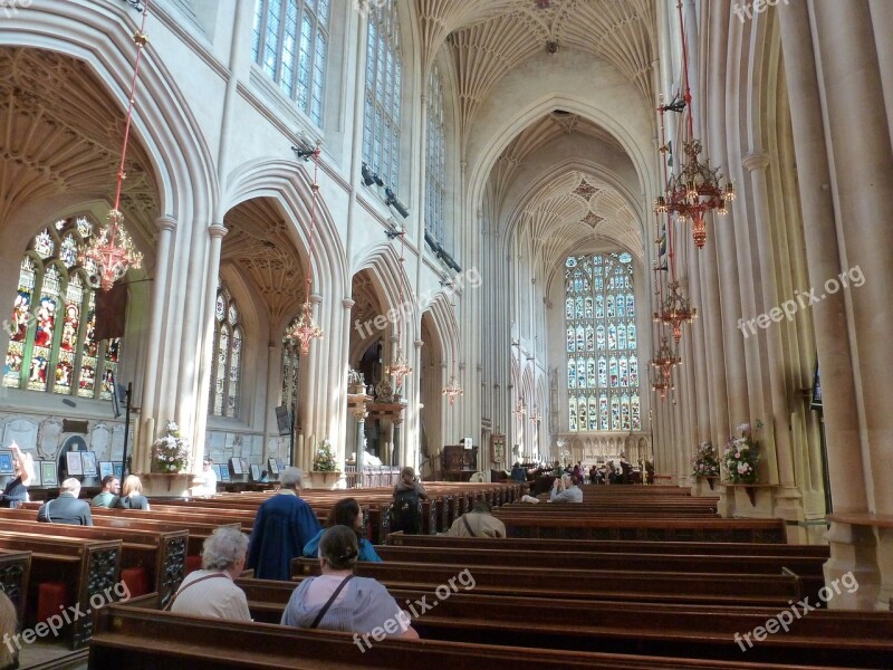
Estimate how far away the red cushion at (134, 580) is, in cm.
443.8
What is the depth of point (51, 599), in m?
4.07
